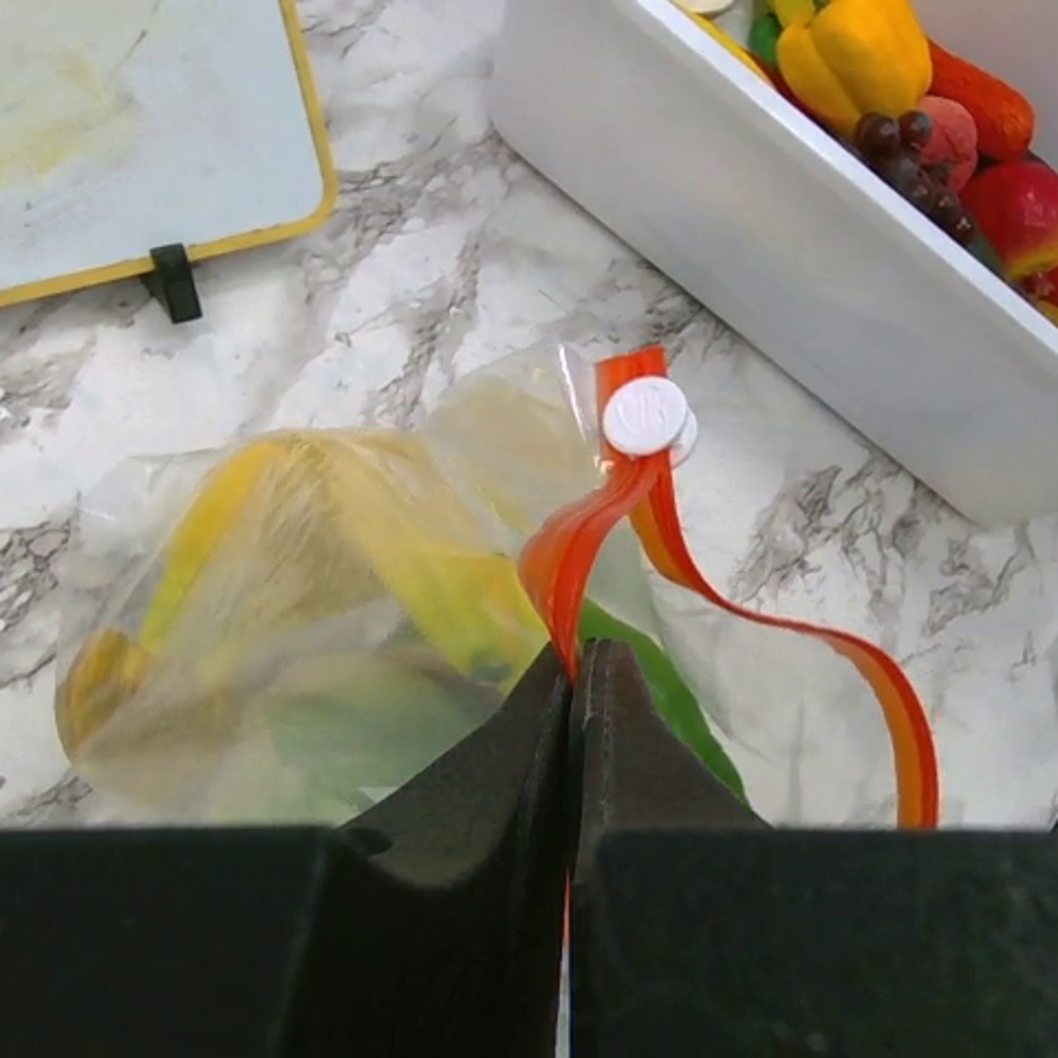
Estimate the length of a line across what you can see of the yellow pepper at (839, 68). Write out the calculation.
True size ~ 8.7 cm
Endpoints: (779, 68), (931, 68)
Size in the image = 931 - 779 = 152 px
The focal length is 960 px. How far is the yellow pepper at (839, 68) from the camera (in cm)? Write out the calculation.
Distance from the camera = focal length * true size / size in the image = 960 * 8.7 / 152 = 54.9 cm
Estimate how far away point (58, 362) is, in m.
0.387
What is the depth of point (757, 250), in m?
0.455
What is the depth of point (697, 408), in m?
0.500
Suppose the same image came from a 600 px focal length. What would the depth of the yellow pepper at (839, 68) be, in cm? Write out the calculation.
Distance from the camera = focal length * true size / size in the image = 600 * 8.7 / 152 = 34.3 cm
